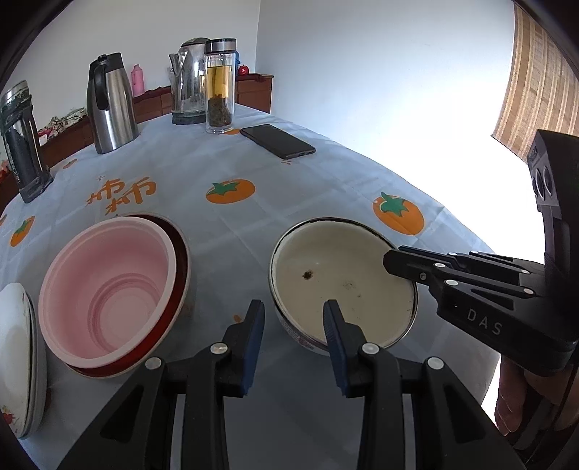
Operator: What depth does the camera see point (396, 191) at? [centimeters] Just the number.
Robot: 31.7
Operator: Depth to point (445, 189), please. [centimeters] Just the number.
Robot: 118.0
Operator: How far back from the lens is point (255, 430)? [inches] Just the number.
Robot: 4.3
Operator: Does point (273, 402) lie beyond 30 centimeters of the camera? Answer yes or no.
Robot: no
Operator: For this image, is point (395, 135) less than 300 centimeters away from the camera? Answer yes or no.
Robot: yes
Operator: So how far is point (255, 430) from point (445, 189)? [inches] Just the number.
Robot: 62.2
